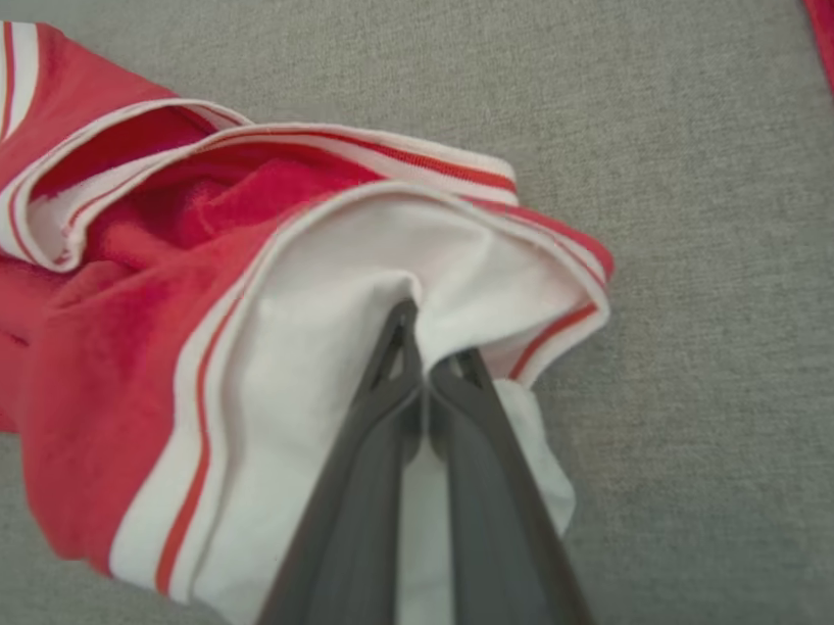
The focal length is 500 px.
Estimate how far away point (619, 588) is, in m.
0.119
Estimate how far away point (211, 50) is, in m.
0.223
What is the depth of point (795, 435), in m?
0.116
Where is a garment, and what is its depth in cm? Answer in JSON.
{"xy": [101, 271], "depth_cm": 13.9}
